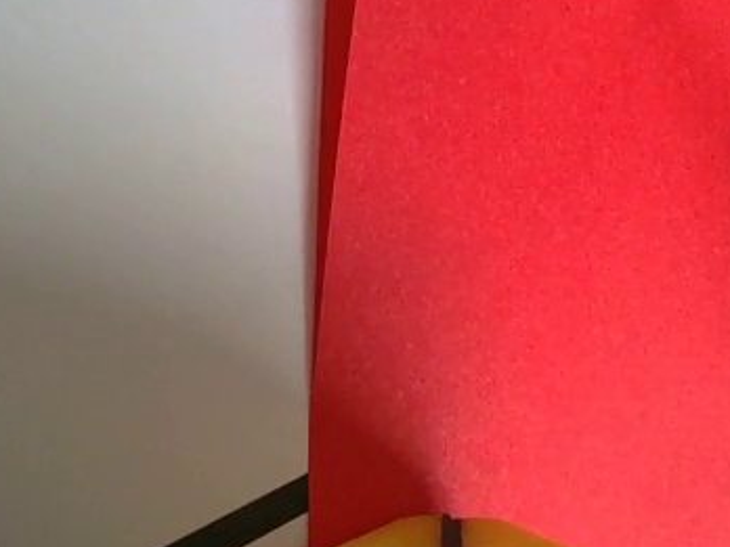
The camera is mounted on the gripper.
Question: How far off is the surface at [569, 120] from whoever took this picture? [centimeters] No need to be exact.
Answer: 10

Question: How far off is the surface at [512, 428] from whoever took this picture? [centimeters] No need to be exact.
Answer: 10

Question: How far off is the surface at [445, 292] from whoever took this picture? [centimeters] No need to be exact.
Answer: 9

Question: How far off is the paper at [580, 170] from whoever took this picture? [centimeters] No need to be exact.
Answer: 10

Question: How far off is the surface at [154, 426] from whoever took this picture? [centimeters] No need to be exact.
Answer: 7

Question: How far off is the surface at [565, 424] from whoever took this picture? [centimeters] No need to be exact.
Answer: 11

